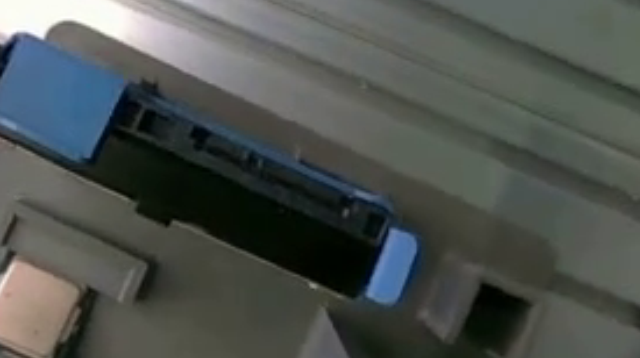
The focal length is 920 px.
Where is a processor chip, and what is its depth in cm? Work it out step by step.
Position in the image: (31, 310)
Edge pixels: (12, 353), (49, 273)
Apparent size = √((49 − 12)² + (353 − 273)²) = 88 px
True size ≈ 3.2 cm
Distance = focal length × true size / apparent size = 920 × 3.2 / 88 = 33.5 cm
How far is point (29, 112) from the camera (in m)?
0.203
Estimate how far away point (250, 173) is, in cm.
20.9
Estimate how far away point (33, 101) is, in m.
0.204
